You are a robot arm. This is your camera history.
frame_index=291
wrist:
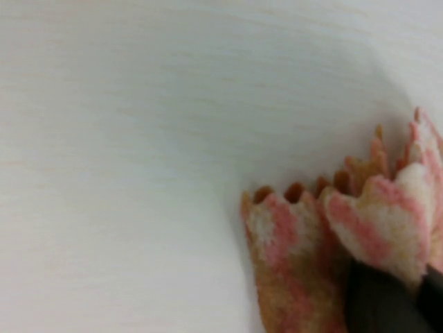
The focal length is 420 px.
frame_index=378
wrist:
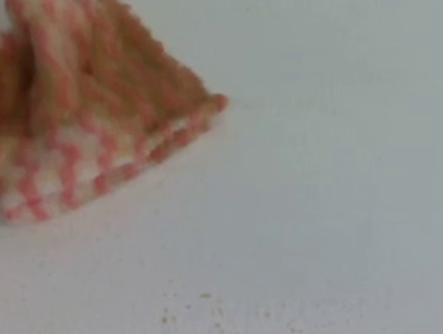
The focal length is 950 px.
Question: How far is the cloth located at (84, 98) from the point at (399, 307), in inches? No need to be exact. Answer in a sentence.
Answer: A string stretched from the cloth located at (84, 98) to the point at (399, 307) would measure 6 in.

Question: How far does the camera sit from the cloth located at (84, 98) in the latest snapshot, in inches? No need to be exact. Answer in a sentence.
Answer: Along the camera's viewing axis, the cloth located at (84, 98) in the latest snapshot is 16 in out.

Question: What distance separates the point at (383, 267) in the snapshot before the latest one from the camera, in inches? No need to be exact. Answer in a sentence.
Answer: The depth of the point at (383, 267) in the snapshot before the latest one is 4 in.

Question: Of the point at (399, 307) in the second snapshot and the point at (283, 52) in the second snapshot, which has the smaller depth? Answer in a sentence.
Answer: Looking at the point at (399, 307) in the second snapshot and the point at (283, 52) in the second snapshot, the camera sits closer to the point at (399, 307) in the second snapshot.

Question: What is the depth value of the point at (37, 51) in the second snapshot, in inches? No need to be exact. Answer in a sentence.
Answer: By my estimate, the point at (37, 51) in the second snapshot is 17 in from the camera.

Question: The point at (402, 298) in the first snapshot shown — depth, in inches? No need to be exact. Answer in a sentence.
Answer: The point at (402, 298) in the first snapshot shown lies at roughly 3 in from the camera.

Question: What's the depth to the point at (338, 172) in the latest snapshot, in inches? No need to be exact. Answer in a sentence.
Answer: In camera coordinates, the point at (338, 172) in the latest snapshot has a depth of 16 in.

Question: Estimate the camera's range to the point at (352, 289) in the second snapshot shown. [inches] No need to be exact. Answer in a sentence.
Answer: In camera coordinates, the point at (352, 289) in the second snapshot shown has a depth of 15 in.

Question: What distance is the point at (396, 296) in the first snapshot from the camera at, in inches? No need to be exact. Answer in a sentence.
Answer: The camera's distance to the point at (396, 296) in the first snapshot comes out to 4 in.

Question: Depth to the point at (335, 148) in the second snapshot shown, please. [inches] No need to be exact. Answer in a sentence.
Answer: The camera is separated from the point at (335, 148) in the second snapshot shown by 16 in.

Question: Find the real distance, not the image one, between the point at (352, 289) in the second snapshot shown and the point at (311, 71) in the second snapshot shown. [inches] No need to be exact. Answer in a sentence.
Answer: The distance separating the point at (352, 289) in the second snapshot shown and the point at (311, 71) in the second snapshot shown is roughly 4 in.

